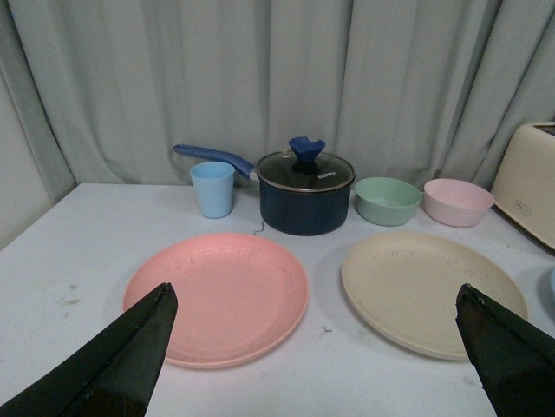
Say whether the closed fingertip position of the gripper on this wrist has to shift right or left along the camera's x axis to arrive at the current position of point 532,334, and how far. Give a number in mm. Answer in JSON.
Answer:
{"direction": "right", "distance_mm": 49}

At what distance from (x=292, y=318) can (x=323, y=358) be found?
5.5 centimetres

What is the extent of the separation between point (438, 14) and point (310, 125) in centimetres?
26.3

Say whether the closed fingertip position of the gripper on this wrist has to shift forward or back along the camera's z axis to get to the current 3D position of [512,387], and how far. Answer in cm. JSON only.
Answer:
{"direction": "back", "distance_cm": 2.2}

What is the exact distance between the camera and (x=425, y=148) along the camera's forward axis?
2.191 ft

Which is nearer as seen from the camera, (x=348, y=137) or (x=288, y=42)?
(x=288, y=42)

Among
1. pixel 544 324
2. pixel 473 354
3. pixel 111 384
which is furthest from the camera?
pixel 544 324

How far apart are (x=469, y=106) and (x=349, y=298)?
43.1 centimetres

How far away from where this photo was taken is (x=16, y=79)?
554mm

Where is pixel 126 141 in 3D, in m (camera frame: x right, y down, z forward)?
(-0.289, -0.139, 0.660)

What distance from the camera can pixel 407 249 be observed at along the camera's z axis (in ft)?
1.732

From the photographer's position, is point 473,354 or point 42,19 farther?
point 42,19

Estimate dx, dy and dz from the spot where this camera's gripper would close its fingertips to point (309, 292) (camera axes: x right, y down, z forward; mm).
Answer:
(31, 76, 329)

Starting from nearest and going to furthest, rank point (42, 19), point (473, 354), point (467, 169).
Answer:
point (473, 354), point (42, 19), point (467, 169)

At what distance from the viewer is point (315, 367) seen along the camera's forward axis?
37.2 cm

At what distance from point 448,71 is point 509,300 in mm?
374

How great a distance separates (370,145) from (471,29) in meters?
0.235

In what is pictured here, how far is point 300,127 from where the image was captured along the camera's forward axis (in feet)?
2.099

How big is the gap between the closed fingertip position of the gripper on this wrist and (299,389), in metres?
0.294

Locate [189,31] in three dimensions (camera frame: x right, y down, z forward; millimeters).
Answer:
(-138, -286, 542)

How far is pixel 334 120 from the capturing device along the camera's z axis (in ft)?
2.071

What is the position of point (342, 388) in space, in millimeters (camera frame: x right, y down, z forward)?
(67, 178, 351)

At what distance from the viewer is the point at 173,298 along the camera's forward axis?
100 millimetres

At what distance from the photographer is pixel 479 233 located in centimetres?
60.5

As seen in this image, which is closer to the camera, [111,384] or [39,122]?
[111,384]

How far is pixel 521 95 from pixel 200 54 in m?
0.557

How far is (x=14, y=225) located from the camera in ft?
1.887
